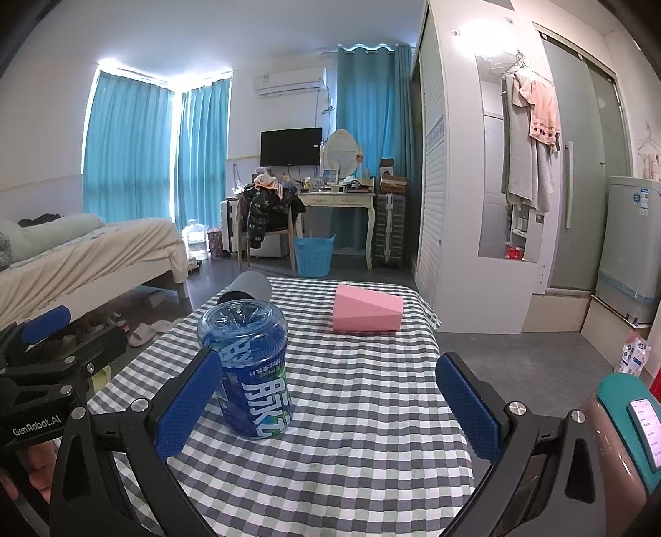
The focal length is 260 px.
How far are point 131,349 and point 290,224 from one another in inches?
57.53

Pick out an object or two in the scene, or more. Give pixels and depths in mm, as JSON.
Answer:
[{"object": "cup", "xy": [247, 287], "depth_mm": 357}, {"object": "pink box", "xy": [368, 311], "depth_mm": 348}, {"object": "blue plastic jar", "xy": [251, 368], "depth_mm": 162}]

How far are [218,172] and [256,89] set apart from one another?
4.034 ft

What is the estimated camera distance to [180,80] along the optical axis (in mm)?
2548

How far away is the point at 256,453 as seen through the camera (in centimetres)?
16.9

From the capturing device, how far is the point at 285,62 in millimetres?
2409

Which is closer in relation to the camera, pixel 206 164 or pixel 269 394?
pixel 269 394

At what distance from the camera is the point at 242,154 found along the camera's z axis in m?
2.871

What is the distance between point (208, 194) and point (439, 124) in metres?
3.060

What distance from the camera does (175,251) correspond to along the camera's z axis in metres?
1.503

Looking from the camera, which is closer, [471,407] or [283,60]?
[471,407]

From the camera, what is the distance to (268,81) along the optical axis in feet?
7.937

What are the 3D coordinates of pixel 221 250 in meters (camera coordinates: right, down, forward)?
(-1.289, -0.215, 2.869)

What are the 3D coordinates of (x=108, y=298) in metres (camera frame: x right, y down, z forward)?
(-1.203, 0.147, 1.004)

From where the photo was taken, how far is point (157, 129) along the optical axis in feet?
8.547

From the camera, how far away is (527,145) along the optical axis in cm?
87.8

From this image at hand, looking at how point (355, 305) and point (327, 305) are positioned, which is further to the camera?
point (327, 305)

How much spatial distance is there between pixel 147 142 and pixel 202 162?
897 millimetres
